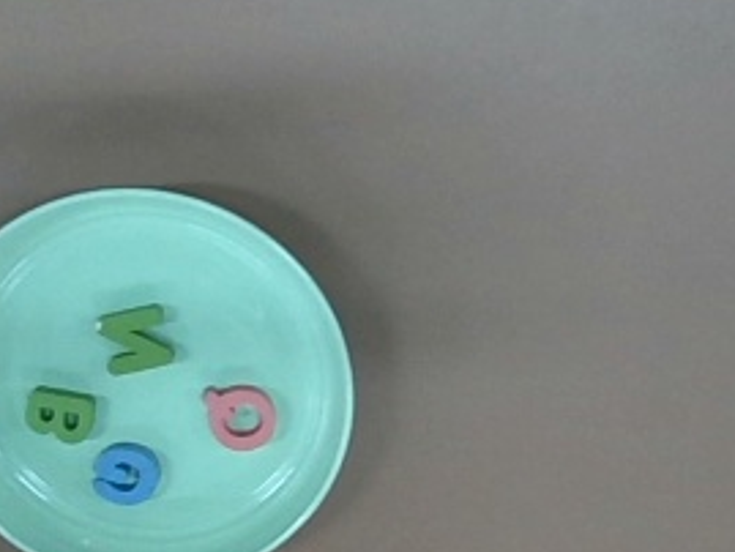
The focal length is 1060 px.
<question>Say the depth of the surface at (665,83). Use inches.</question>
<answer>Close to 19.2 in.</answer>
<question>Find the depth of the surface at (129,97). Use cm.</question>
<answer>It's about 49.3 cm away.</answer>
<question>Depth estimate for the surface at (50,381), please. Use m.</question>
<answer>I'd say 0.522 m.</answer>
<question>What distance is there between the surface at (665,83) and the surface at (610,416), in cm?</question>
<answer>Best guess: 16.7 cm.</answer>
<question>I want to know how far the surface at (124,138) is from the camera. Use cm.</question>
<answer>49.7 cm, roughly.</answer>
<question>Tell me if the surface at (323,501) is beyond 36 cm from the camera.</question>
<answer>yes</answer>
